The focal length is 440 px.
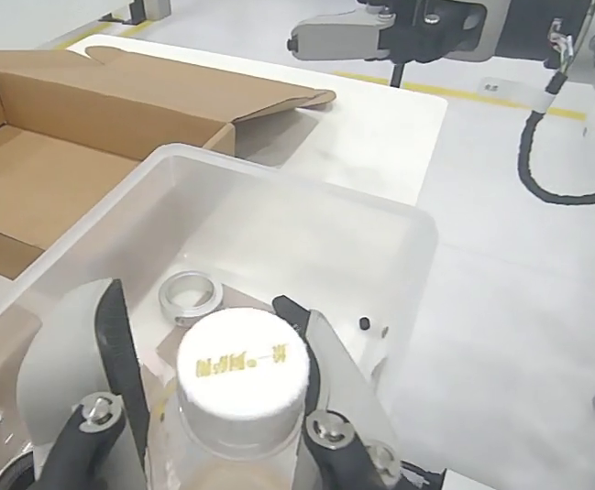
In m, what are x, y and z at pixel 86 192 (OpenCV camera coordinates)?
(-0.212, -0.056, 0.430)

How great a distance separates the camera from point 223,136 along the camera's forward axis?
0.414 meters

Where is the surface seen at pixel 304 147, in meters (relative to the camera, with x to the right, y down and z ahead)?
(0.007, -0.110, 0.535)

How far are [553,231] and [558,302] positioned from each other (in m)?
0.376

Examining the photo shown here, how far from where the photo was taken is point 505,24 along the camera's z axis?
0.900 feet

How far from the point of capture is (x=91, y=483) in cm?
7.2

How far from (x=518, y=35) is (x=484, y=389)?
41.90 inches

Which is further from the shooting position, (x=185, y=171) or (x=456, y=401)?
(x=456, y=401)

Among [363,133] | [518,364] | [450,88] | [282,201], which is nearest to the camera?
[282,201]

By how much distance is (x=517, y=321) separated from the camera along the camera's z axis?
135.9 cm

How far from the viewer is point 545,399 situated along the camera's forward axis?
3.775 feet

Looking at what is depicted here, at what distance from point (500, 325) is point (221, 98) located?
1.125 meters

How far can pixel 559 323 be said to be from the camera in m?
1.368

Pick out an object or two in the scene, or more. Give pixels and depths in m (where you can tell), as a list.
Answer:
- white cap (242,365)
- bin (280,180): 0.296 m
- metal ring (189,294)
- dark cylinder (8,483): 0.151 m

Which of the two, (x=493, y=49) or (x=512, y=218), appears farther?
(x=512, y=218)

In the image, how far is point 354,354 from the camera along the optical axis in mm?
321

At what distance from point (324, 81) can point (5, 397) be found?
1.997 ft

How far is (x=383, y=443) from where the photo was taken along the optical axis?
91 mm
